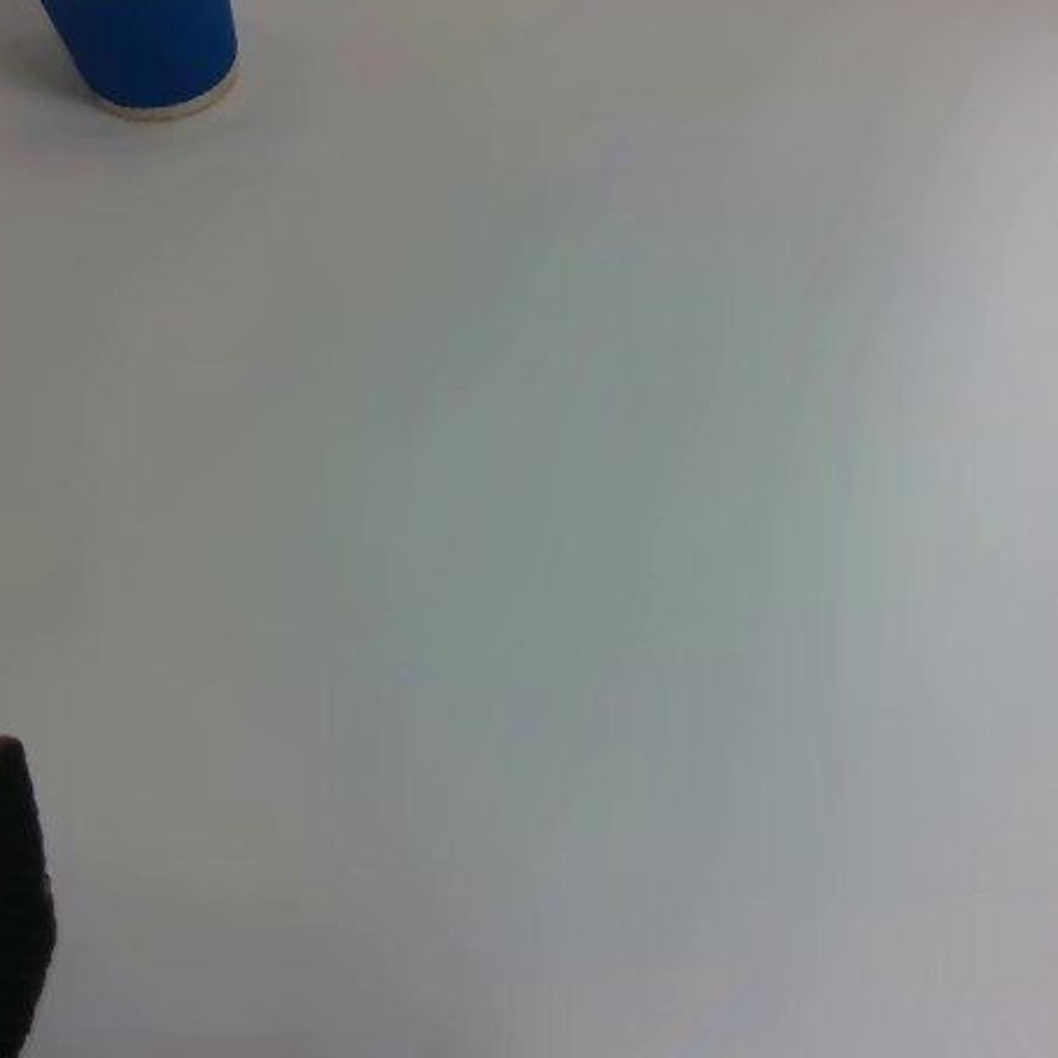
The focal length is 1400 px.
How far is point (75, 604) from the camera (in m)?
0.38
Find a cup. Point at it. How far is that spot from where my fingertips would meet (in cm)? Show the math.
Where the fingertips would meet: at (648, 867), depth ~ 12.0 cm
Cup: at (127, 19), depth ~ 47.0 cm
Ahead = object depth - fingertip depth = 47.0 - 12.0 = 35.0 cm
Right of the fingertips ~ -15.9 cm
Down from the fingertips ~ -19.2 cm
Straight-line distance = sqrt(ahead**2 + right**2 + down**2) = sqrt(35.0**2 + (-15.9)**2 + (-19.2)**2) = 43.0 cm
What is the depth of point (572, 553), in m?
0.39
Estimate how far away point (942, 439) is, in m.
0.41
